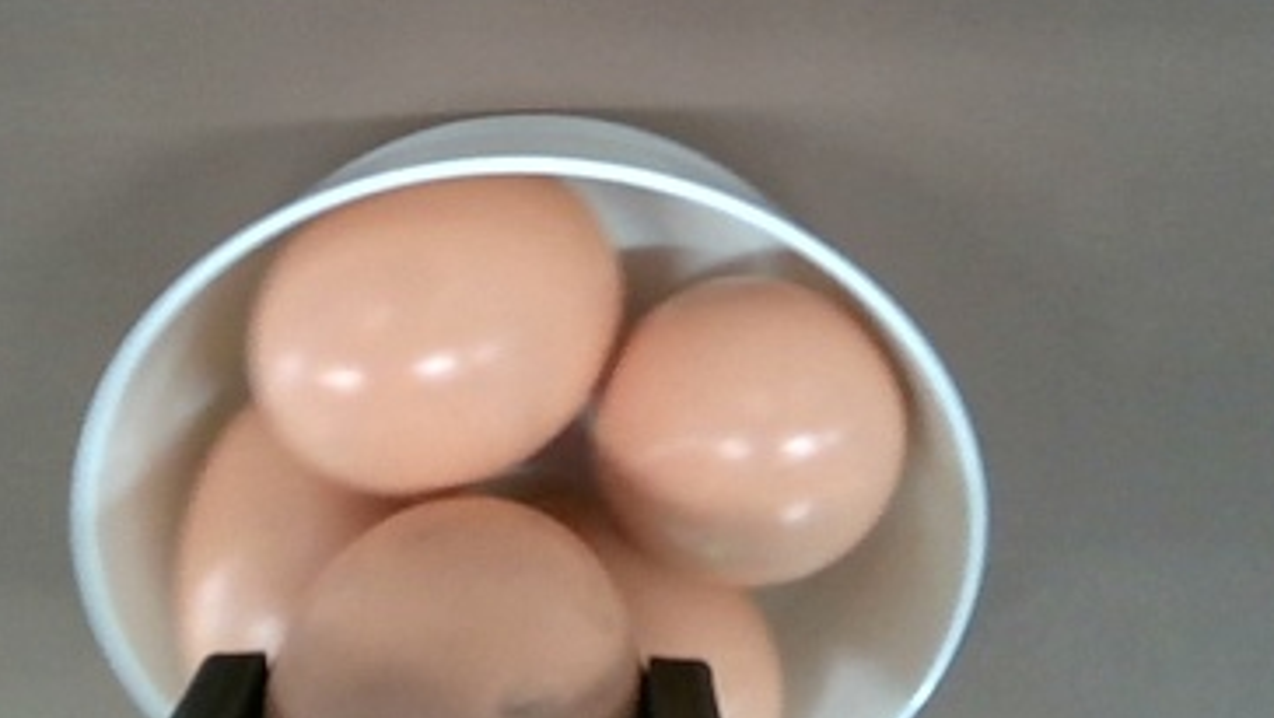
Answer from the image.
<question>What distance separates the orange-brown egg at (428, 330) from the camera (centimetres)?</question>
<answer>Maybe 16.1 centimetres.</answer>
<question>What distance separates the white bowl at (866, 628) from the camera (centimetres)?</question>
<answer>Maybe 20.0 centimetres.</answer>
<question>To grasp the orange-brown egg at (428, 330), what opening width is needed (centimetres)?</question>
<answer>Best guess: 4.8 centimetres.</answer>
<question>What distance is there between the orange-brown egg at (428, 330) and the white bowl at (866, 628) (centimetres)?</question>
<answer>~8.6 centimetres</answer>
